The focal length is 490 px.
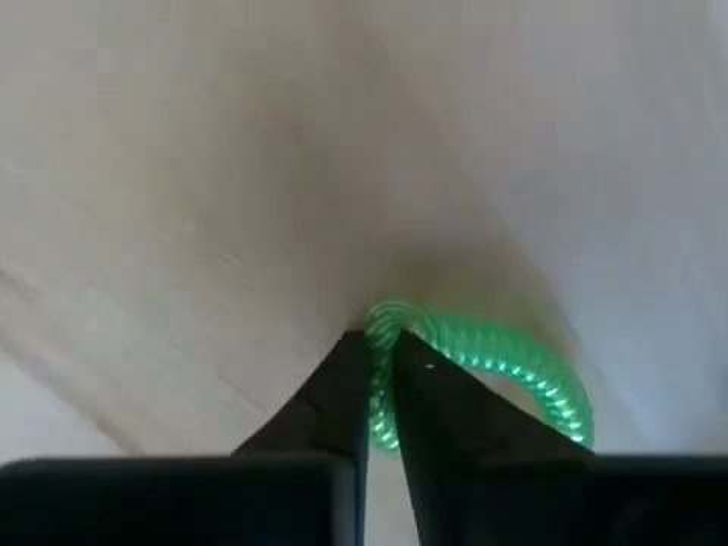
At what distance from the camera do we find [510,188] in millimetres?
98

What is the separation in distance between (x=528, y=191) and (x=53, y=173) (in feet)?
0.32

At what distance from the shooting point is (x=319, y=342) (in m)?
0.11

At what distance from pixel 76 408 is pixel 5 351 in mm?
22

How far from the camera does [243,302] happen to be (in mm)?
108

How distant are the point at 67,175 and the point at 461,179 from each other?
0.08 m

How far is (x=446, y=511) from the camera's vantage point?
7.0 cm

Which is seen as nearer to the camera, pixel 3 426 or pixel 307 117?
pixel 307 117

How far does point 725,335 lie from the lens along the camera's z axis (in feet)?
0.35

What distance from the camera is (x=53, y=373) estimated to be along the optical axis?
11.8cm

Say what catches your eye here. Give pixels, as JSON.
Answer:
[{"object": "green coiled band", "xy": [484, 364]}]

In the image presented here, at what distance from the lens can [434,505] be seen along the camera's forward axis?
0.247 feet

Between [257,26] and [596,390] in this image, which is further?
[596,390]

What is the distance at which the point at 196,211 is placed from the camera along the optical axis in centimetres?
10.1

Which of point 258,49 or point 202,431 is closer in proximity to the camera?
point 258,49

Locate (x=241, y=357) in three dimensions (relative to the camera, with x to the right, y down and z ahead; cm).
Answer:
(-2.9, 2.0, 11.4)

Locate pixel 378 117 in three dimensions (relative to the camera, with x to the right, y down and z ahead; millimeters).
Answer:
(3, -30, 93)

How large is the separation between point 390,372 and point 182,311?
0.05 meters
